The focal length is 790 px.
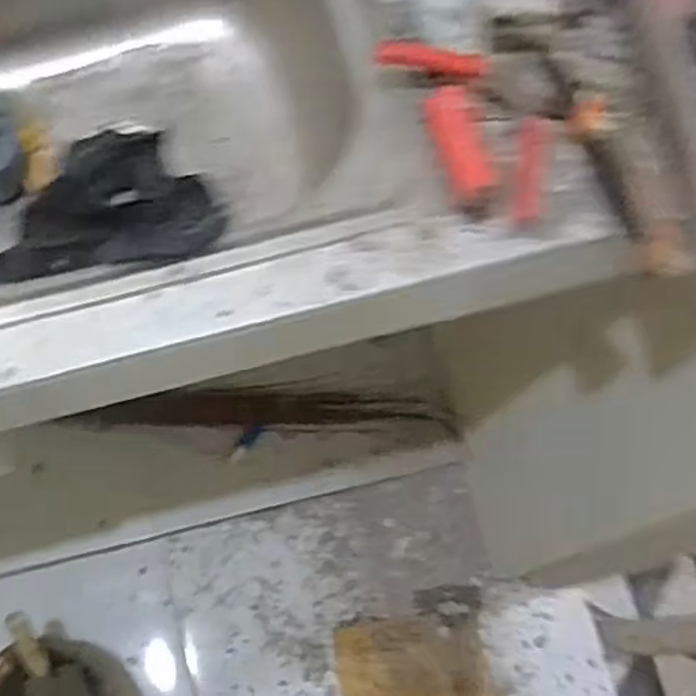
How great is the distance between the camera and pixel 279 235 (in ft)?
2.253

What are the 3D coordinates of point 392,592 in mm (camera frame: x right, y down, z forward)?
(75, 434, 1386)

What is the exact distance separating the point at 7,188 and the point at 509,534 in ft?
3.259

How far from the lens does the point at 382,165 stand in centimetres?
70.6

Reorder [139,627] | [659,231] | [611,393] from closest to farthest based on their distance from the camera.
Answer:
[659,231] < [611,393] < [139,627]

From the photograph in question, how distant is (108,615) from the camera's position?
1307 millimetres

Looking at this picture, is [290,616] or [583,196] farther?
[290,616]

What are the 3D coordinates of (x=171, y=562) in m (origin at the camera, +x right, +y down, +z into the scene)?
(-0.317, 0.387, 1.360)

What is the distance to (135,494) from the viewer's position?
4.528 feet

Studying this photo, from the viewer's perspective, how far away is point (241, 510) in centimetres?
142.1

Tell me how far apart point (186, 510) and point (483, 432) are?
0.529m

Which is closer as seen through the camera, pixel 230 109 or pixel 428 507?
pixel 230 109

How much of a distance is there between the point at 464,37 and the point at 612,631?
3.661 feet

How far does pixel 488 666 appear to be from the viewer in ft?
4.470

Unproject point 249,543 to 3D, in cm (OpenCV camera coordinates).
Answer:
(-17.9, 35.6, 139.6)

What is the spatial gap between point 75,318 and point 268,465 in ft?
2.845

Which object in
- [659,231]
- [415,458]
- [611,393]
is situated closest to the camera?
[659,231]

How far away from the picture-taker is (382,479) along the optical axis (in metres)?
1.451

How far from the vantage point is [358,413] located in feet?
4.822

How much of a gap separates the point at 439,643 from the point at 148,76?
1002mm

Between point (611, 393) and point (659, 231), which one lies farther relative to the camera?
point (611, 393)

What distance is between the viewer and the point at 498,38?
739mm

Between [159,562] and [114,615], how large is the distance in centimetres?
12.7
